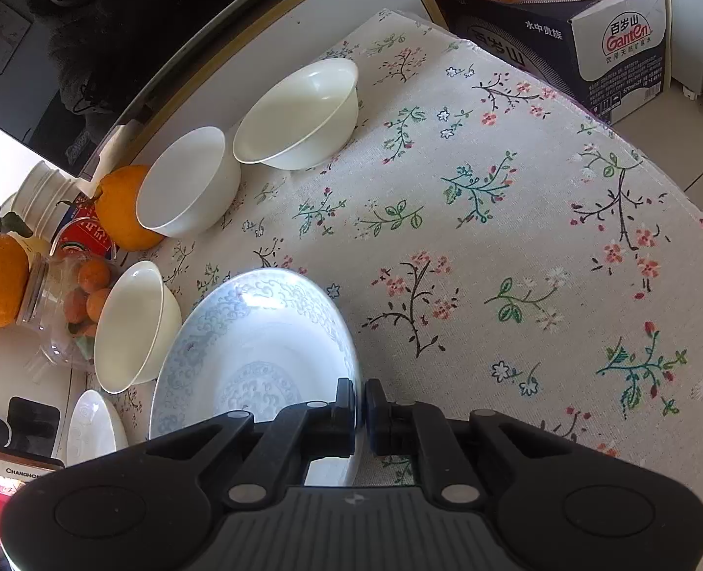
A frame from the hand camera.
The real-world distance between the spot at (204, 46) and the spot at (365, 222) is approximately 35 cm.
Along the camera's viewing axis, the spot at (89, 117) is 28 cm out.
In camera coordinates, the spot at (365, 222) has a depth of 22 cm.
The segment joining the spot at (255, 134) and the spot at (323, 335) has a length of 20 cm.
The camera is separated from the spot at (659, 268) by 12 cm.
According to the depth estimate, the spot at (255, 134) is 28 cm from the camera.
